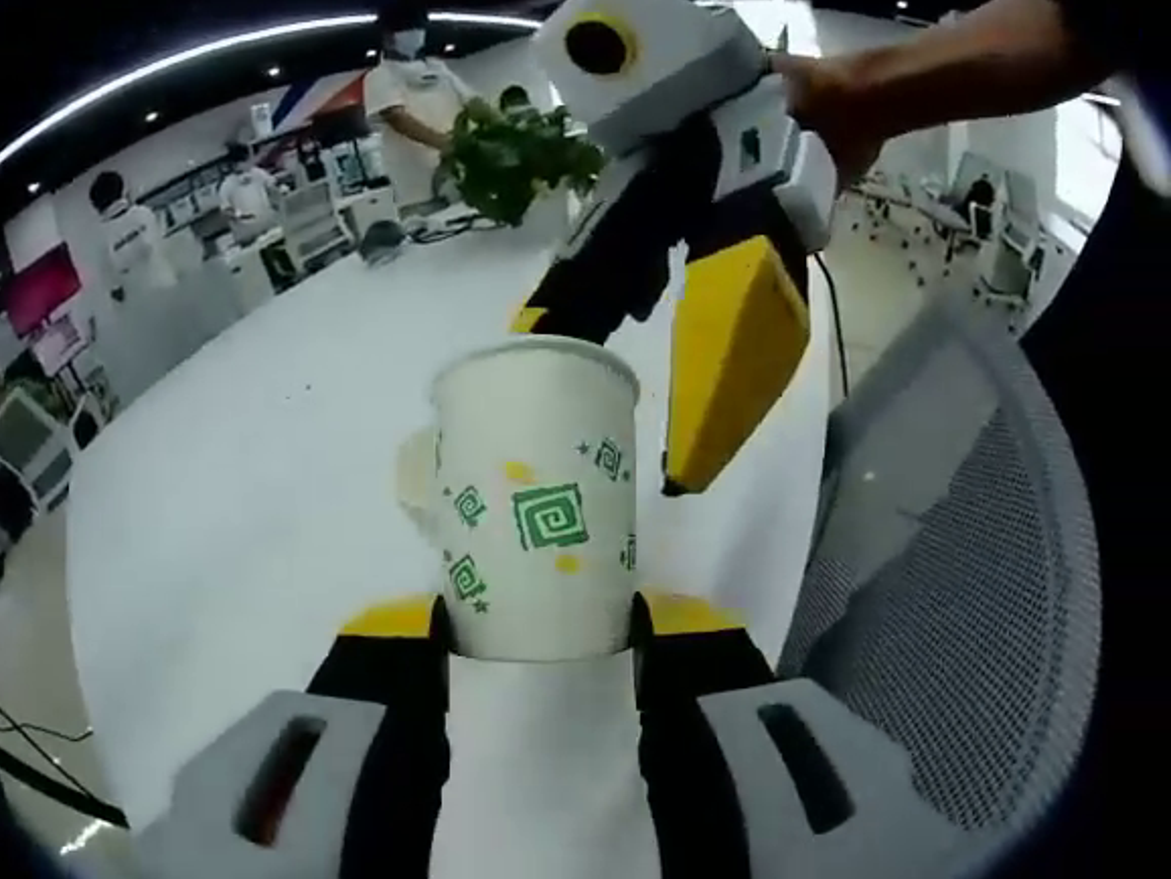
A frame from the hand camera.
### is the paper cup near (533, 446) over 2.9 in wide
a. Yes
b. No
b.

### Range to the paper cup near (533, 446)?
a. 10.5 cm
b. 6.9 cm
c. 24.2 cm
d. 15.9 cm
a.

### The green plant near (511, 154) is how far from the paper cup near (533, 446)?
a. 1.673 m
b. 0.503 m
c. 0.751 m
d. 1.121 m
c.

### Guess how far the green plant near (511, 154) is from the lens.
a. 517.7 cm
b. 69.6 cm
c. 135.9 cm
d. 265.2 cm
b.

